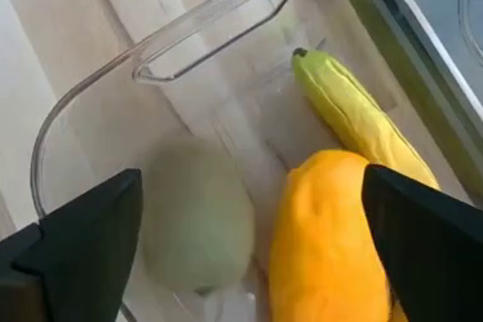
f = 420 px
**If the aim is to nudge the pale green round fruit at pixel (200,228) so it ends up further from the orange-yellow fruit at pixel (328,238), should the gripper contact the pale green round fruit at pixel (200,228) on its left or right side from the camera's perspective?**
right

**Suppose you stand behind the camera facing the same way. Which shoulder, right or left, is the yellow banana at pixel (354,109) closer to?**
right

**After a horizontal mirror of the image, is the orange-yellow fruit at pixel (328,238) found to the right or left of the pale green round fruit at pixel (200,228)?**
left

